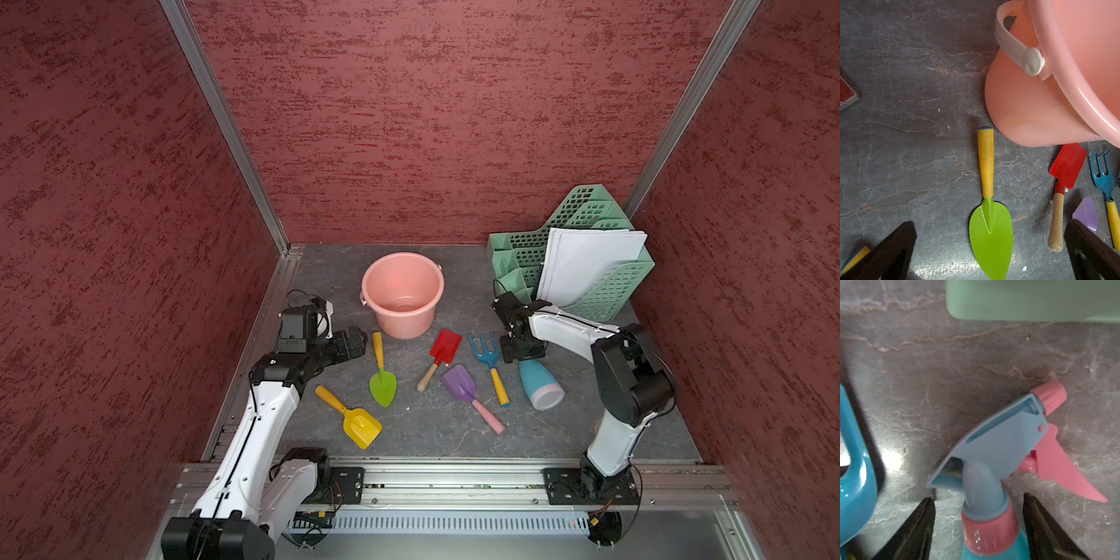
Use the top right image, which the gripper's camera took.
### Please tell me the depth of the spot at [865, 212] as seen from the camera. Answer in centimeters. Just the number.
20.2

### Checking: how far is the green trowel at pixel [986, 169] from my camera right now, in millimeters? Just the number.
237

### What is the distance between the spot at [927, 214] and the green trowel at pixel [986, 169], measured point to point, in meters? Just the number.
0.099

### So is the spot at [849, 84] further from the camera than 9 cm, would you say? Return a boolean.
True

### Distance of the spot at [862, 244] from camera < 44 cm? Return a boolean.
True

